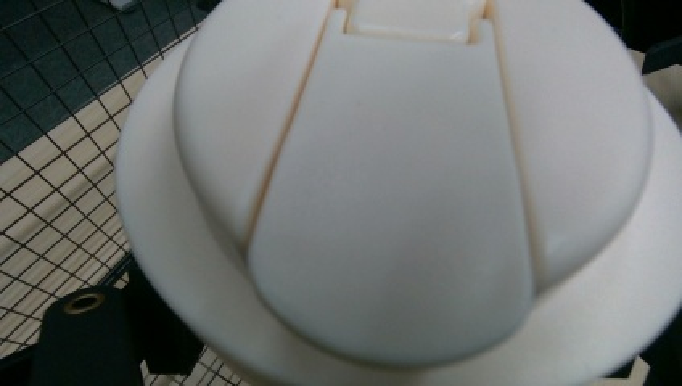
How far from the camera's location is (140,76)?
0.322 m

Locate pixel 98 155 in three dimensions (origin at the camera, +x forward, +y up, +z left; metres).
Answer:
(0.264, 0.029, 0.184)

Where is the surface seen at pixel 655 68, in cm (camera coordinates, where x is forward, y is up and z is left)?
(31.1, 11.2, -28.2)

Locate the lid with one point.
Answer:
[402,185]

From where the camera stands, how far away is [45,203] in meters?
0.253

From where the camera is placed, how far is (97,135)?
11.01 inches

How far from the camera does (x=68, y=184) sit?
0.260m

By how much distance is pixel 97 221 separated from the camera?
247 mm

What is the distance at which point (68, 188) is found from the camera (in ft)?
0.845

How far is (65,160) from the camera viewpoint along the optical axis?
0.271 meters

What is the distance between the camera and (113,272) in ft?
0.726
